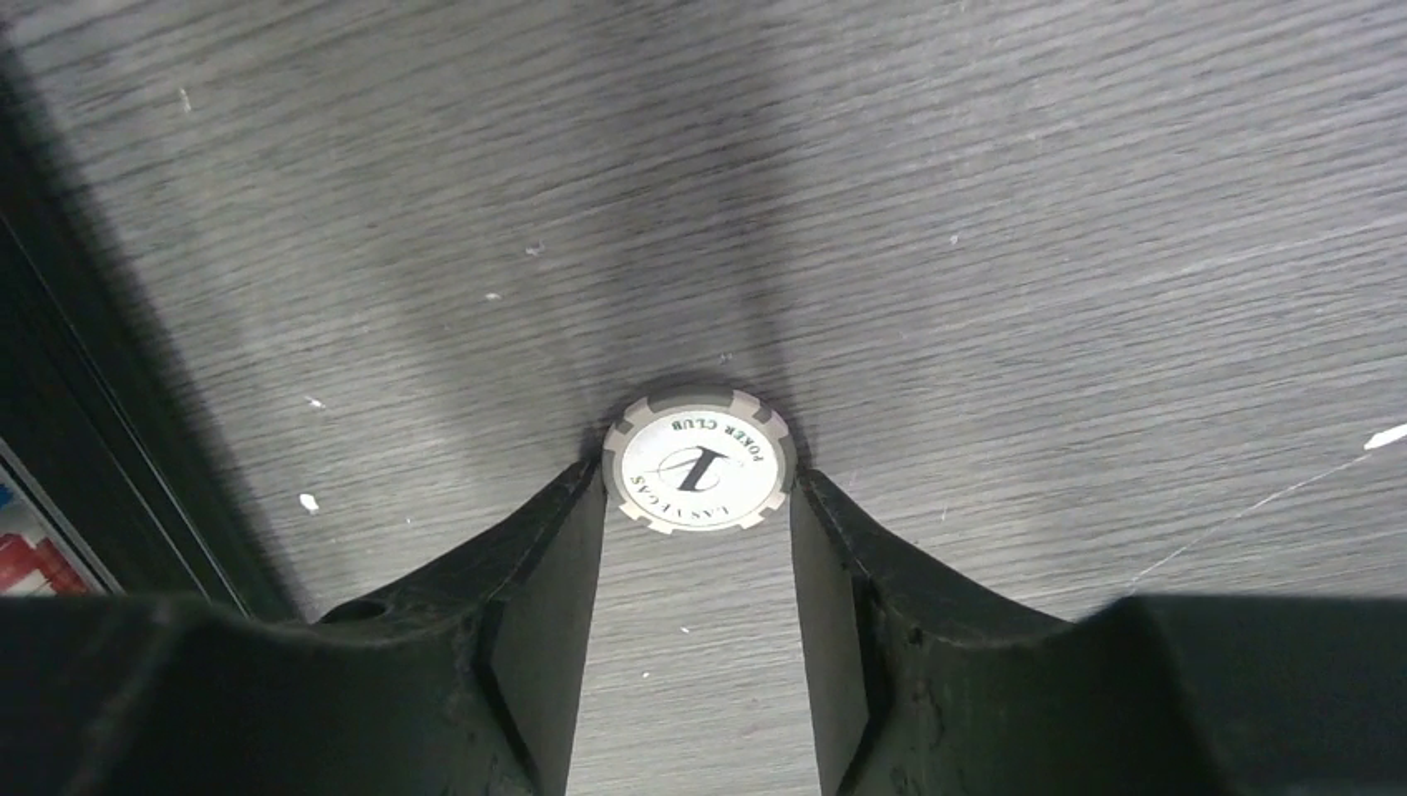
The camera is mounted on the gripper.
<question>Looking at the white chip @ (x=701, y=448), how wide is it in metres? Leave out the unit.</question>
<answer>0.038</answer>
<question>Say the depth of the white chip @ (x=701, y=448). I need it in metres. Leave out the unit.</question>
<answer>0.140</answer>
